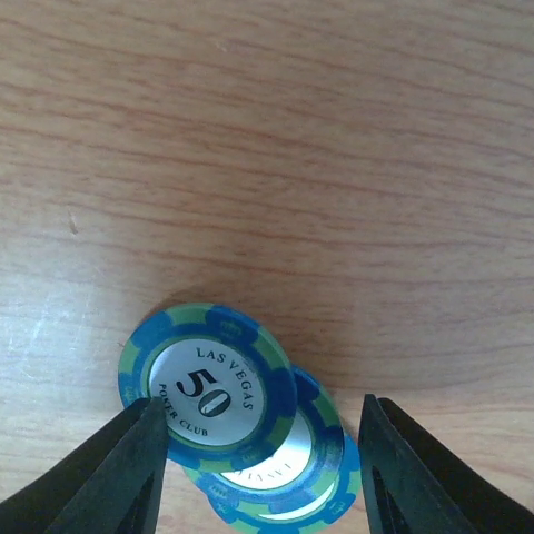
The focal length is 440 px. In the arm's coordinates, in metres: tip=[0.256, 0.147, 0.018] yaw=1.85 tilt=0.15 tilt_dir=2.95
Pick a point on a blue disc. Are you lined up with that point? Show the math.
Blue disc: pixel (217, 367)
Spot straight below the gripper: (263, 420)
Gap right in the image ~ -0.009 m
Gap up in the image ~ 0.015 m
Image right, in the arm's axes = (cos(yaw), sin(yaw)) = (cos(1.85), sin(1.85)) = (-0.276, 0.961)
Image up, in the arm's axes = (-sin(yaw), cos(yaw)) = (-0.961, -0.276)
Move = gap right * image right + gap up * image up = -0.009 * (-0.276, 0.961) + 0.015 * (-0.961, -0.276) = (-0.012, -0.013) m
New position = tip + move = (0.256, 0.147) + (-0.012, -0.013) = (0.244, 0.134) m
Length of the move = sqrt((-0.012)**2 + (-0.013)**2) = 0.018 m
Lined up (within 0.02 m)? 0.018 < 0.02, so yes
